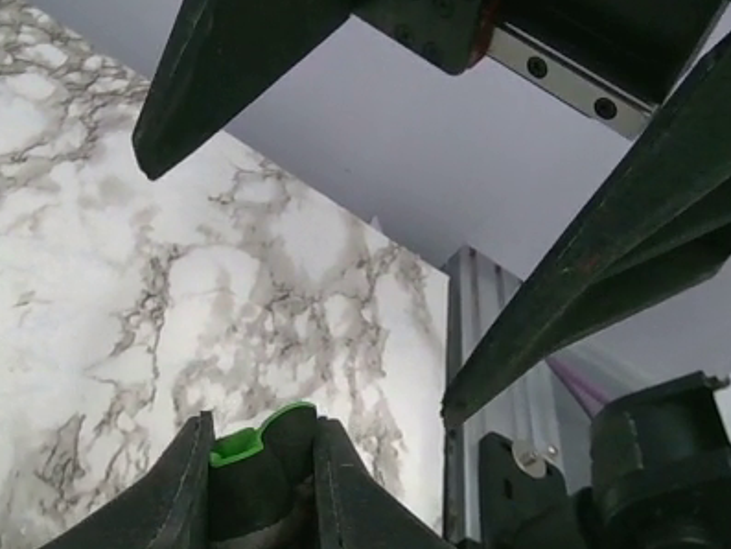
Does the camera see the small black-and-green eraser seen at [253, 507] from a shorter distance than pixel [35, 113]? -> yes
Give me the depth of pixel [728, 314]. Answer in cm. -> 65.0 cm
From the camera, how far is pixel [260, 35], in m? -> 0.179 m
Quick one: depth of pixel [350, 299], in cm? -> 50.3 cm
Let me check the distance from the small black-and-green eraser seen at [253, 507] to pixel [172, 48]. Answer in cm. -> 10.4 cm
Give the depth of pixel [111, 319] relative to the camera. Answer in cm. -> 36.1 cm
